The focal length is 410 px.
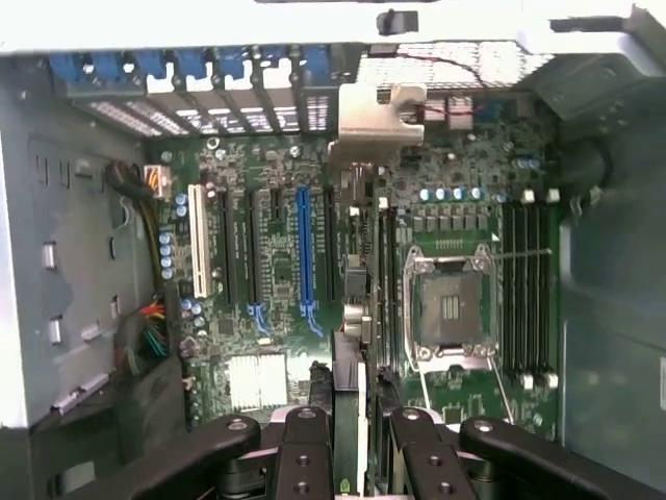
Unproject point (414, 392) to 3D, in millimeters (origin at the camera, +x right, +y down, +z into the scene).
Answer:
(68, 112, 334)

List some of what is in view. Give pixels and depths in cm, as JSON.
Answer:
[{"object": "CPU socket", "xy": [450, 306], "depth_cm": 33.2}]

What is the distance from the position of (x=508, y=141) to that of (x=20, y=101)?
31.8 centimetres

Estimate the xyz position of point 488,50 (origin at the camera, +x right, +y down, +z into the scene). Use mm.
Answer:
(81, -106, 211)

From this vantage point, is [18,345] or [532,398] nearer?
[18,345]

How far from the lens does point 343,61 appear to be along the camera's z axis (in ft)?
0.704

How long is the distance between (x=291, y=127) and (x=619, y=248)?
238 mm

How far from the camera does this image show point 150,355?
0.959 ft

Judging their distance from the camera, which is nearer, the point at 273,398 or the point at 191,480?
the point at 191,480

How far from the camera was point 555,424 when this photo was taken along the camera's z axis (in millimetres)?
343

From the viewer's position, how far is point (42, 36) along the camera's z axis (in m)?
0.167

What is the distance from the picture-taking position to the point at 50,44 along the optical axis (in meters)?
0.168

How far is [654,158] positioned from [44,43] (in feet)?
1.018

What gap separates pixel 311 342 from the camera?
13.04 inches

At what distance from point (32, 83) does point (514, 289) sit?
0.343m

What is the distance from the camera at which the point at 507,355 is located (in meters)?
0.334

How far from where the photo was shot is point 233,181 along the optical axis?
32.2cm

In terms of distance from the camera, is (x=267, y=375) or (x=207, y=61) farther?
(x=267, y=375)
